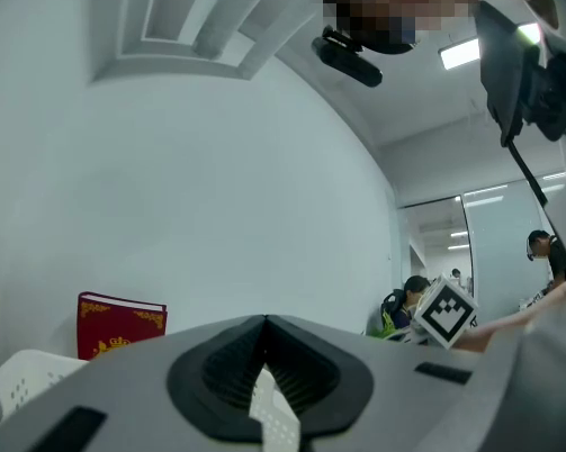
The depth of the point at (401, 191) is 263.8 cm.
From where the picture was taken, the point at (234, 290) is about 47.3 cm away.
The depth of the point at (302, 274) is 69.1 cm.
Looking through the camera, the point at (335, 120) is about 129.8 cm away.
The depth of the point at (412, 195) is 255.4 cm.
The depth at the point at (279, 300) is 58.6 cm.
